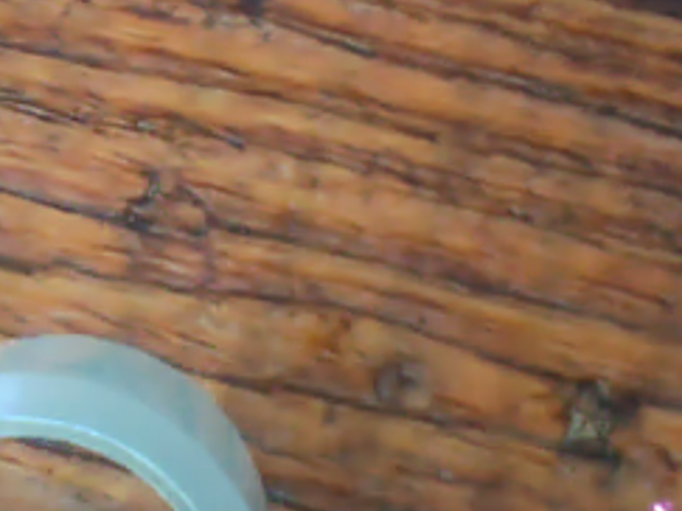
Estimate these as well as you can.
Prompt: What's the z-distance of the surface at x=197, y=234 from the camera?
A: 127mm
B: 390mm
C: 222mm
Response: B

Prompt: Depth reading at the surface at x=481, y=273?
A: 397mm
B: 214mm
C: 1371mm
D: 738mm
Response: A

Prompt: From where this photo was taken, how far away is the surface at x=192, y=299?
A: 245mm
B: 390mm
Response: B

